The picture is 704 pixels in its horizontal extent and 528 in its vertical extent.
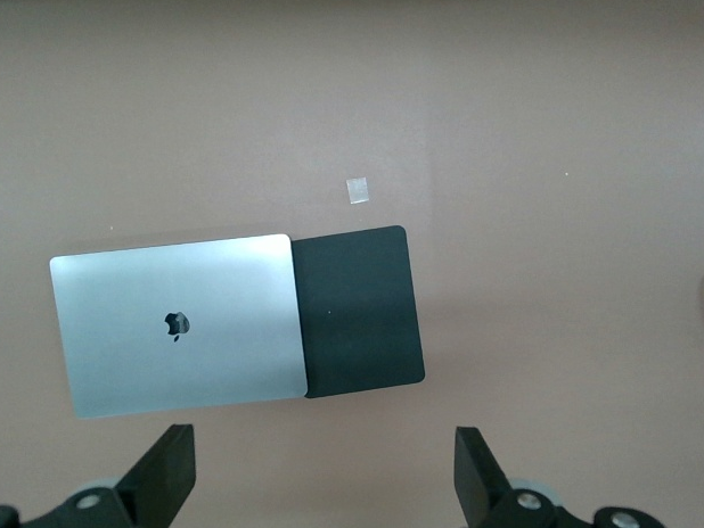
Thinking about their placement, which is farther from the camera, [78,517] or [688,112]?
[688,112]

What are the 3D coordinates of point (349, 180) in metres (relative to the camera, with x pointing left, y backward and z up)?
(0.004, -0.555, 0.105)

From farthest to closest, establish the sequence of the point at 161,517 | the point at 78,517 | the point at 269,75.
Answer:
the point at 269,75 > the point at 161,517 > the point at 78,517

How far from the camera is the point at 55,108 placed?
1.788 ft

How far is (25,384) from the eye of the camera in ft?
1.873

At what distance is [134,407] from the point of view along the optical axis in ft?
1.844

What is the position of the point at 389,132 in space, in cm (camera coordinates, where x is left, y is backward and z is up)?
(-4.6, -55.1, 16.4)

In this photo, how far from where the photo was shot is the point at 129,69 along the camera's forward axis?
21.35 inches

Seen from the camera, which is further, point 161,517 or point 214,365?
point 214,365

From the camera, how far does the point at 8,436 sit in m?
0.576

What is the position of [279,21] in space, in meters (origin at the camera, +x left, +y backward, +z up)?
(0.088, -0.540, 0.297)

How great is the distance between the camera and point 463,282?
566mm

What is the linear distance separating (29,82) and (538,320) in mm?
705

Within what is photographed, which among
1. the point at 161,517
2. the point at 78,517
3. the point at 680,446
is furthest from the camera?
the point at 680,446

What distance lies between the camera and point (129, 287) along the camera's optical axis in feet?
1.801

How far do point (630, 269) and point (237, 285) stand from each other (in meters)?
0.505

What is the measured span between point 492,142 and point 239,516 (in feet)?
1.944

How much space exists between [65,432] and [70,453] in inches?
1.13

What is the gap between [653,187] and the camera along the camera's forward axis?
1.837 feet

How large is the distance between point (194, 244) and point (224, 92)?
7.51 inches

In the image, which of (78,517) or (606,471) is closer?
(78,517)

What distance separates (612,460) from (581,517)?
0.089 metres

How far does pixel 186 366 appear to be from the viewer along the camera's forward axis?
556mm
